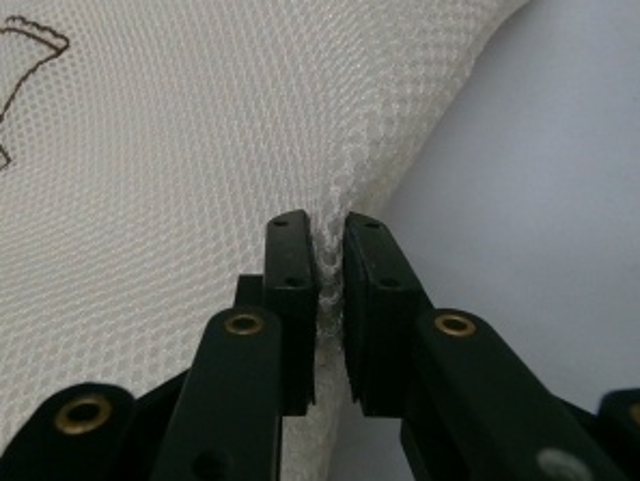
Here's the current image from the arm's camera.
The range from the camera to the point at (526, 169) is 14.1 cm.
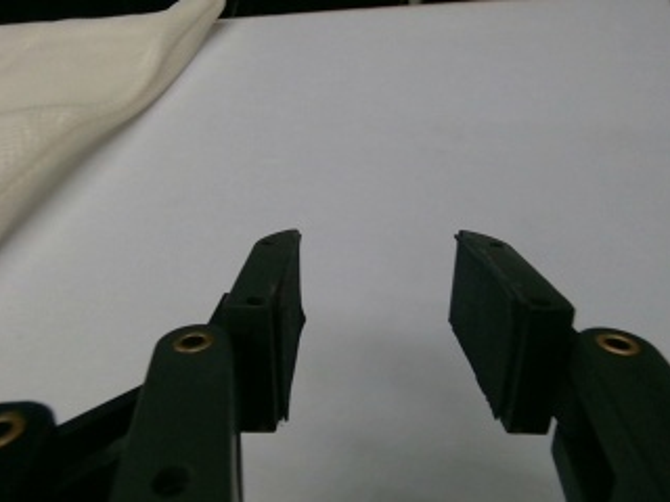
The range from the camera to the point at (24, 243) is 21.4 cm.
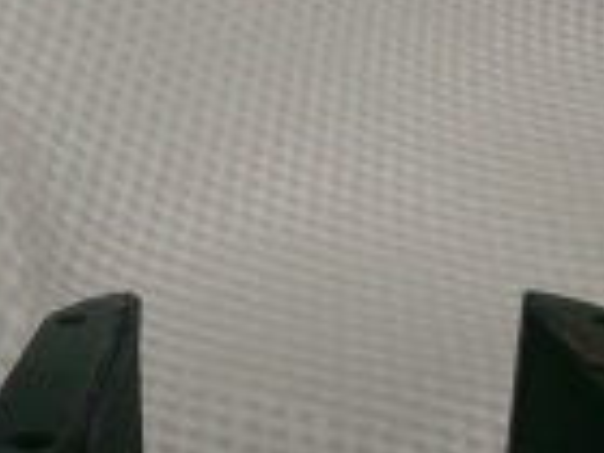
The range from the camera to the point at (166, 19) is 19.7 cm.
